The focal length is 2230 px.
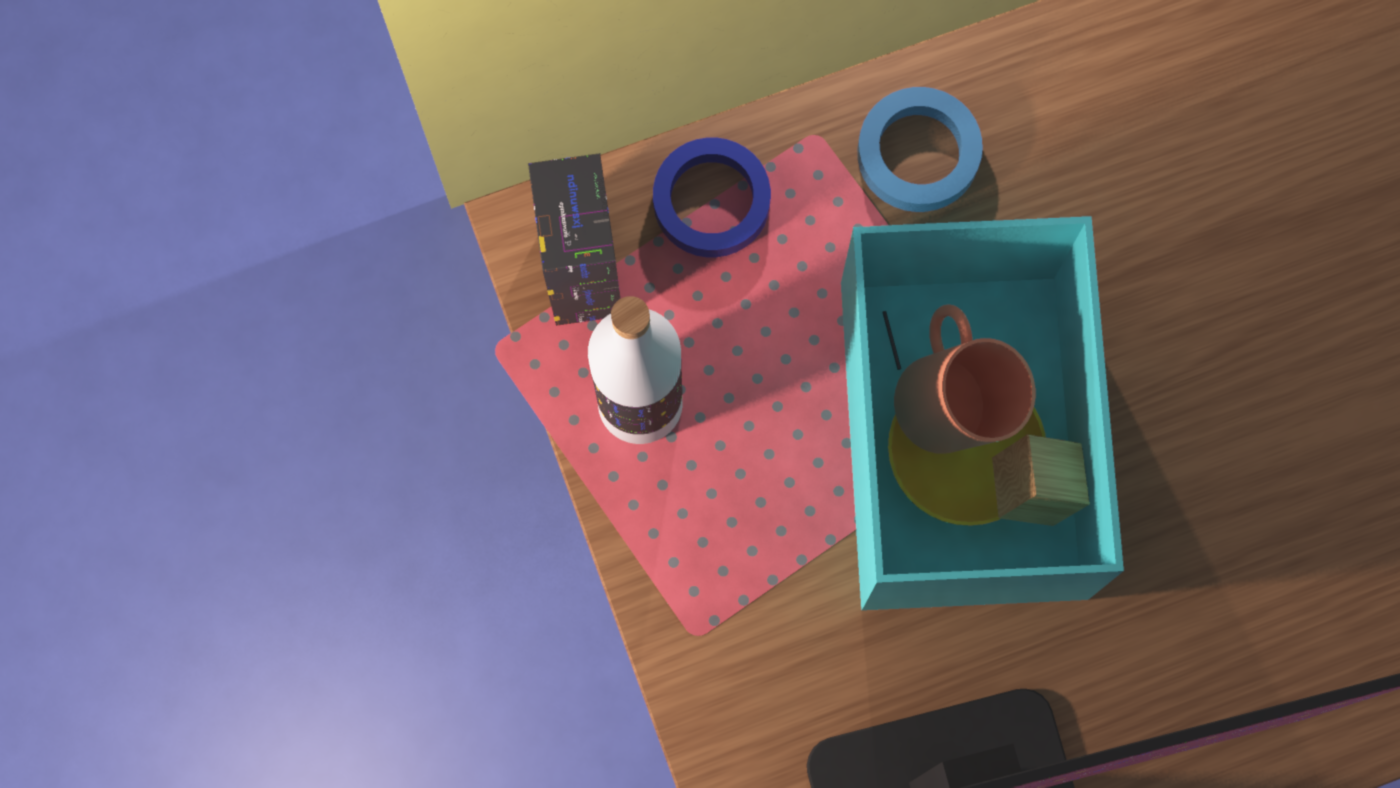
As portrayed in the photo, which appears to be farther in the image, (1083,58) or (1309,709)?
(1083,58)

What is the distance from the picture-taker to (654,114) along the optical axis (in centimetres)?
286.8

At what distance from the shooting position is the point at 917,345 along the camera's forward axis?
201.4 centimetres

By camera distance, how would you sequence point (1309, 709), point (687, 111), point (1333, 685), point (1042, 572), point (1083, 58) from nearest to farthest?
point (1309, 709) < point (1042, 572) < point (1333, 685) < point (1083, 58) < point (687, 111)

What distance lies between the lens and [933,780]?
68.49 inches

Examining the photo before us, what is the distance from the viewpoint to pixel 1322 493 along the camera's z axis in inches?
78.22

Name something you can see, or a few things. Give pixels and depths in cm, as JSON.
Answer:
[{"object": "bottle", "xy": [636, 372], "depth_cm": 178.8}, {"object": "cube", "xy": [1040, 480], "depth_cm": 186.2}]

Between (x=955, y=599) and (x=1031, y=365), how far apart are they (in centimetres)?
23.5

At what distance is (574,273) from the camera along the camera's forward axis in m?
1.868

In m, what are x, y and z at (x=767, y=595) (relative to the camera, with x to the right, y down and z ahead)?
(0.060, 0.178, 1.966)

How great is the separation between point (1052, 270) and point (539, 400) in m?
0.476

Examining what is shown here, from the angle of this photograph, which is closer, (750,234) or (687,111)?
(750,234)

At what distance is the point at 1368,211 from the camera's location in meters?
2.047

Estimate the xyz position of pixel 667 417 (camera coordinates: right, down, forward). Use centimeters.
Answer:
(-2.8, 2.0, 193.4)

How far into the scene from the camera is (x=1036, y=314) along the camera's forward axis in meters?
2.020

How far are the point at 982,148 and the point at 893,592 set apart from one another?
1.485 ft

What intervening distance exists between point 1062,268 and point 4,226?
155.6cm

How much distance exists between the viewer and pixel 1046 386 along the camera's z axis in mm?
2005
